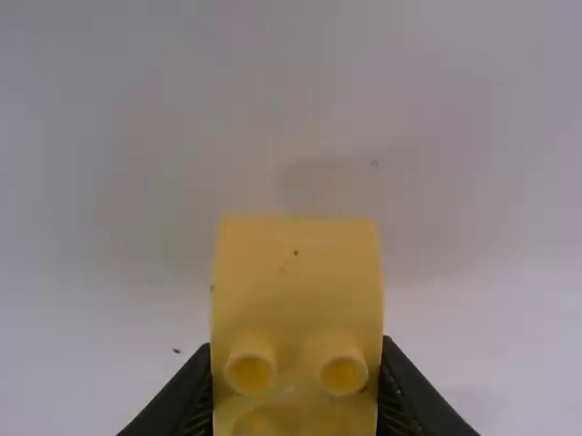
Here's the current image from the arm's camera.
Query: The point at x=471, y=351 and the point at x=42, y=355: which one is nearer to the camera?
Result: The point at x=42, y=355
Query: The point at x=69, y=368 and the point at x=200, y=113: which one is nearer to the camera?
Result: The point at x=200, y=113
Query: The point at x=530, y=433 and the point at x=136, y=75: which one is nearer to the camera?
Result: The point at x=136, y=75
Query: From this vantage point, how far off is the yellow block @ x=297, y=297, in centimeters?
Result: 8.0 cm
Query: So how far away from us is the point at x=512, y=43 in this picture, in centimeters?
Result: 9.5 cm
Query: How far is the yellow block @ x=297, y=297 located from the point at x=136, y=75, in centimeters?
Result: 5.7 cm
